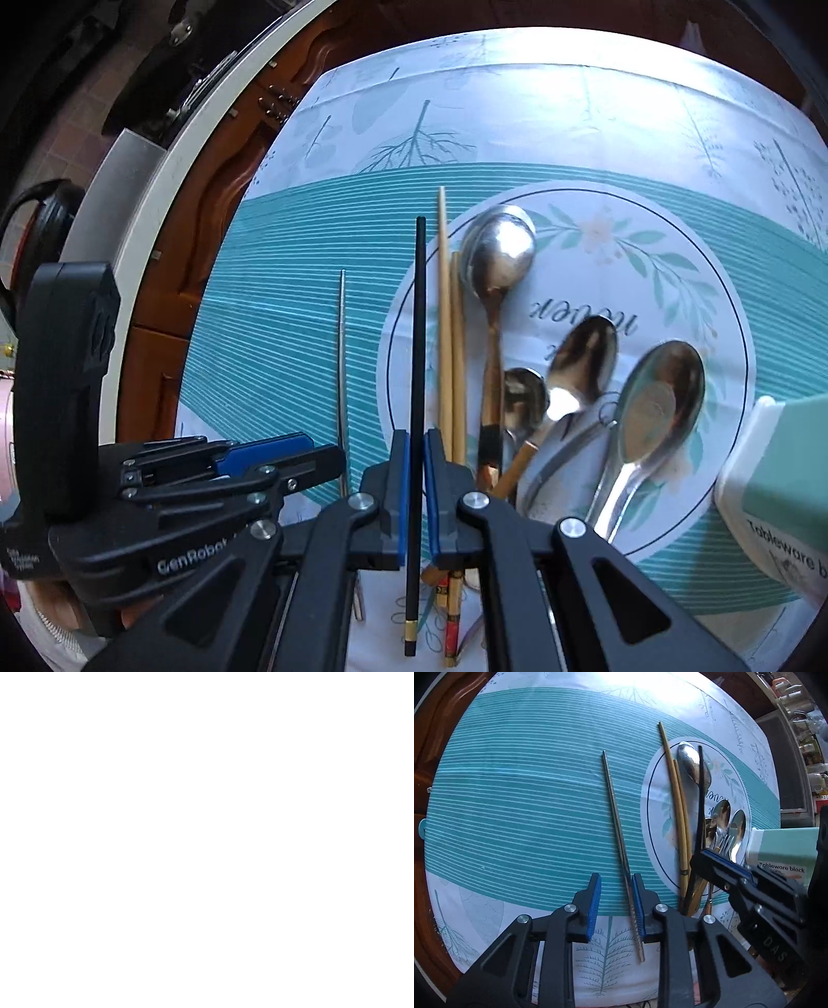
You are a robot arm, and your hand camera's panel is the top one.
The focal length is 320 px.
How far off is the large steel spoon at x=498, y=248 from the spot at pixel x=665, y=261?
9.0 centimetres.
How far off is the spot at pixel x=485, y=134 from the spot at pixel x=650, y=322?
16.0 centimetres.
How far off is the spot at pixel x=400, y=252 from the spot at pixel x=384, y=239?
1.7 centimetres.
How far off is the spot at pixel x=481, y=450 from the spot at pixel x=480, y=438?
0.5 centimetres.
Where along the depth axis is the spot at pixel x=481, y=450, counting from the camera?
13.7 centimetres.
